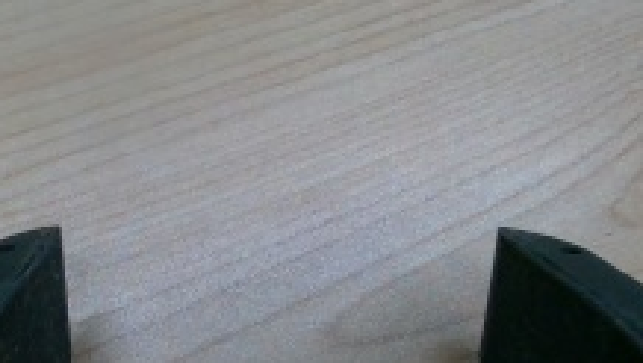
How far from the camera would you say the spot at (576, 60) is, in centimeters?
15 centimeters
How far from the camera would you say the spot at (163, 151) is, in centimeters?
13 centimeters
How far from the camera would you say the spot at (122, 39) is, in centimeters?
14 centimeters
